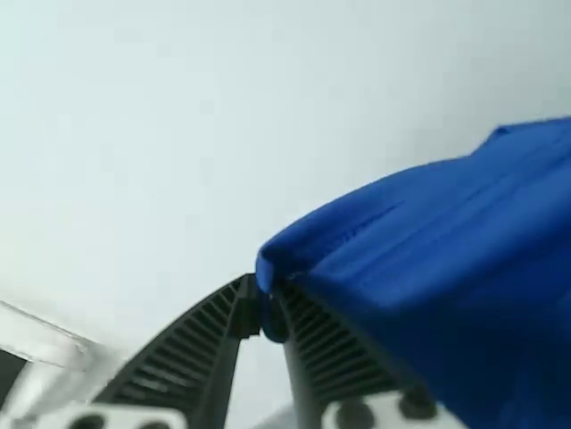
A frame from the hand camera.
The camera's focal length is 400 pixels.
Calculate the distance from the spot at pixel <117, 137> to the spot at pixel <236, 261>. Give it in mm.

137 millimeters.

The spot at pixel <45, 157> closer than 200 millimeters to the lens? (yes/no)

No.

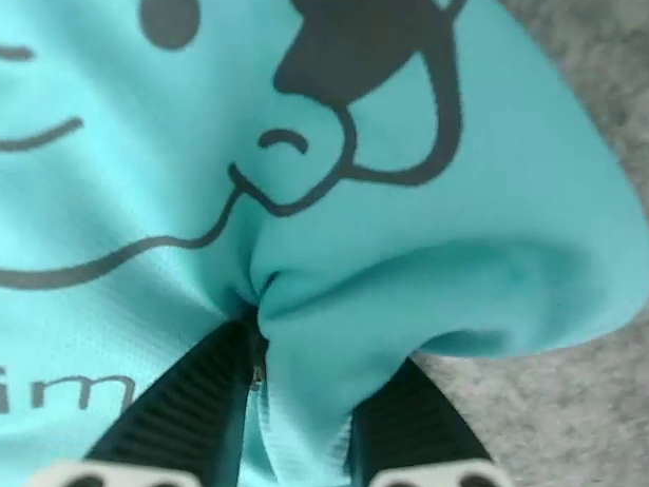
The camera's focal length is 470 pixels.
Calculate the distance from the spot at pixel <529, 212> to the spot at pixel <600, 248>. Give it in mm.

17 millimeters.

The spot at pixel <600, 248> closer than 230 millimeters to the lens? (yes/no)

Yes.

